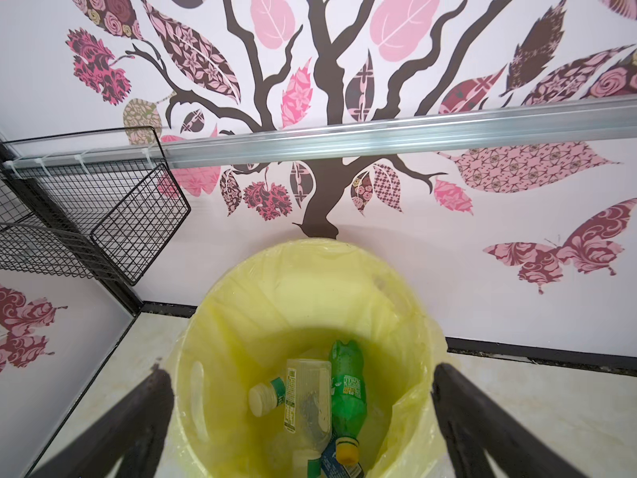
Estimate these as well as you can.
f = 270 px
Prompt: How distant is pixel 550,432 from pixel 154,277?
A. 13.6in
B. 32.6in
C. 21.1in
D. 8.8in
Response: B.

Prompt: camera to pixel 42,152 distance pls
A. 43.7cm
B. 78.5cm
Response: A.

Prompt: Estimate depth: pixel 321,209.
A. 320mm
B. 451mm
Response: B.

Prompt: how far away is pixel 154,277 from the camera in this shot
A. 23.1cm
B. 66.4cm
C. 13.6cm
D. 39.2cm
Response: B.

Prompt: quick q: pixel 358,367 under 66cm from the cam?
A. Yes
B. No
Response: A.

